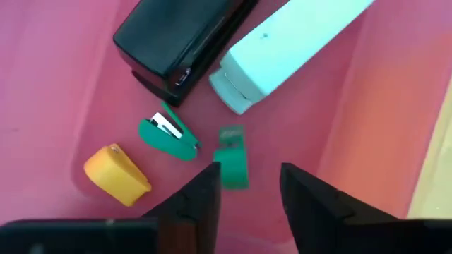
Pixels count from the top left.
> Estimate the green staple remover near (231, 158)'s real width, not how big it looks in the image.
1.8 centimetres.
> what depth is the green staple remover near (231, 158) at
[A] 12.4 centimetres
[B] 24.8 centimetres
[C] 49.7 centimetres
[A]
